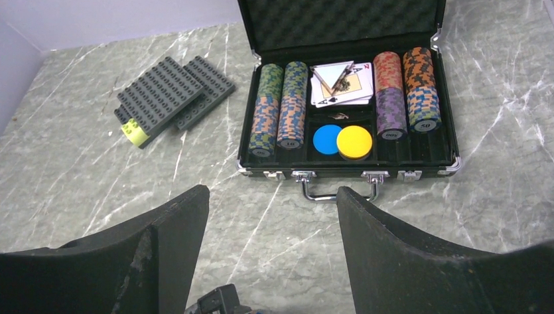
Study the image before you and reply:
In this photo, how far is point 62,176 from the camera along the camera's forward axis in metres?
0.57

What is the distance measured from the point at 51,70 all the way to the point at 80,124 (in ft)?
0.83

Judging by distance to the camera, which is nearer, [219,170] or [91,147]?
[219,170]

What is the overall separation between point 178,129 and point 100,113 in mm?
215

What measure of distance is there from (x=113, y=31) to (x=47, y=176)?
374 mm

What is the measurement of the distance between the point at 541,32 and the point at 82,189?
82.1cm

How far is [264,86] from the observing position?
18.40 inches

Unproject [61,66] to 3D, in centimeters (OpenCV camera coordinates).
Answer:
(-55.6, -23.4, 74.3)

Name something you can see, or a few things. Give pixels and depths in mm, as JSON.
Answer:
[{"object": "blue disc", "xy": [326, 139], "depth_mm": 436}, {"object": "case handle", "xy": [328, 196], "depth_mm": 402}, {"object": "yellow disc", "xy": [354, 142], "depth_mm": 412}]

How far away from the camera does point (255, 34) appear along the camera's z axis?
0.49 m

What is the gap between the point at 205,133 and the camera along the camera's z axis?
1.710ft

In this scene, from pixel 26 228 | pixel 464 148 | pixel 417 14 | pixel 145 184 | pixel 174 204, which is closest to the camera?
pixel 174 204

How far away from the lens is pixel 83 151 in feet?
1.92

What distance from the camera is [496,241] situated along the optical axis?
33.3 cm

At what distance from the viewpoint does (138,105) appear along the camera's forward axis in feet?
1.72

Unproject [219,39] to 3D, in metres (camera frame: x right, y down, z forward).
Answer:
(-0.123, -0.254, 0.620)

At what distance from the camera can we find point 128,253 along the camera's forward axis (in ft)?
0.24

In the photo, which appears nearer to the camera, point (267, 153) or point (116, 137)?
point (267, 153)
